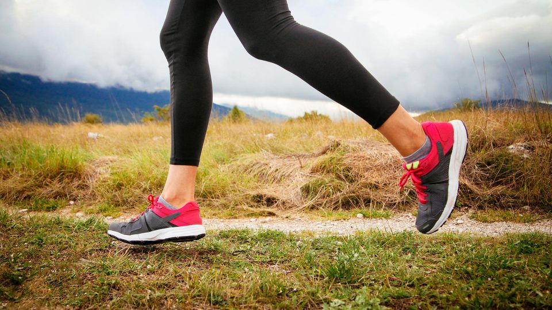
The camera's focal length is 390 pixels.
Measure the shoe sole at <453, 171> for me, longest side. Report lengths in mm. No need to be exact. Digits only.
270
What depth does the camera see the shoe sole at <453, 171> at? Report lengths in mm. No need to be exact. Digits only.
933
